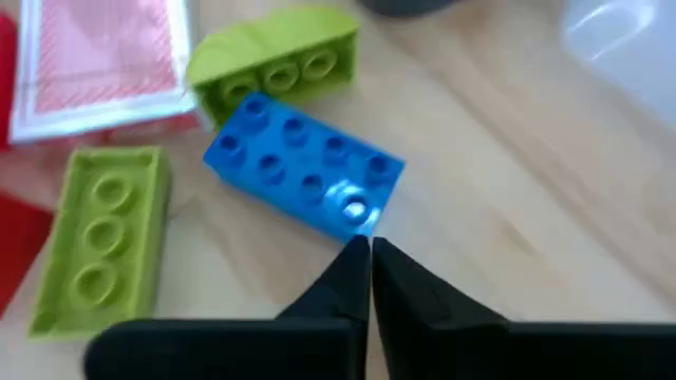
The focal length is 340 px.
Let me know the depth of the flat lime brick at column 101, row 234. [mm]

118 mm

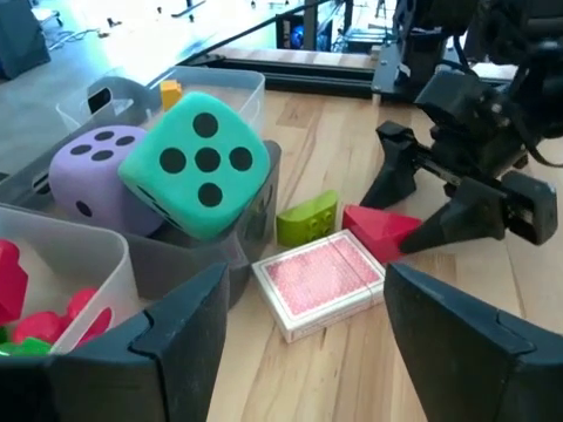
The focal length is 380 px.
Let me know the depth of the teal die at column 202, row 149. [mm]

242 mm

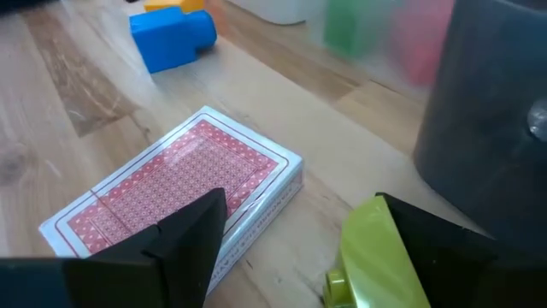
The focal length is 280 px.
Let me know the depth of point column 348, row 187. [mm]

109 mm

